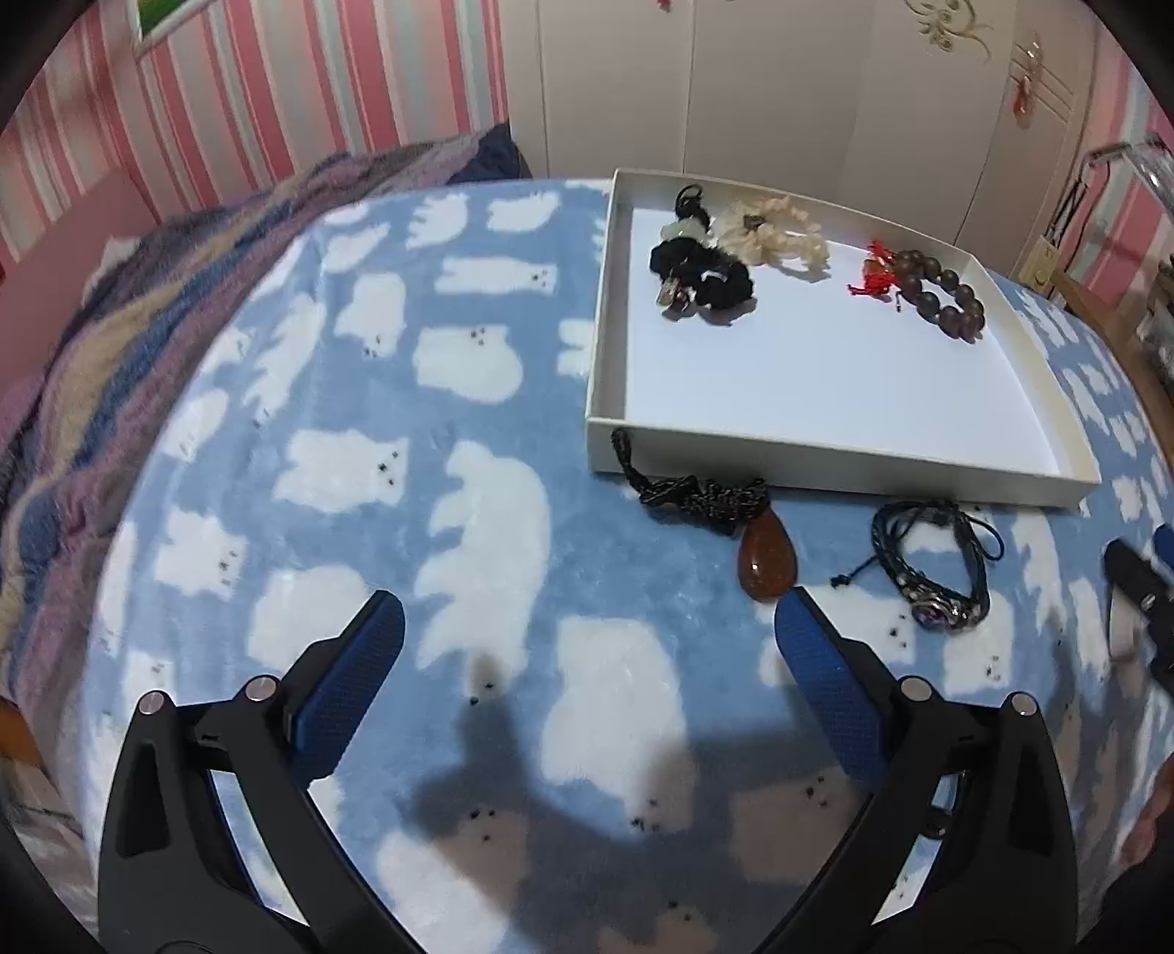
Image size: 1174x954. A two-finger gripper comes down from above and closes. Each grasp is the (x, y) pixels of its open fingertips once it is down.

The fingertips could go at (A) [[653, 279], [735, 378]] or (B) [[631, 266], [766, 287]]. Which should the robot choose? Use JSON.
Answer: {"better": "B", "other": "finger_hits_object"}

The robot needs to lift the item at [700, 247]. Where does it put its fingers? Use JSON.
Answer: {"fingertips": [[641, 258], [765, 305]]}

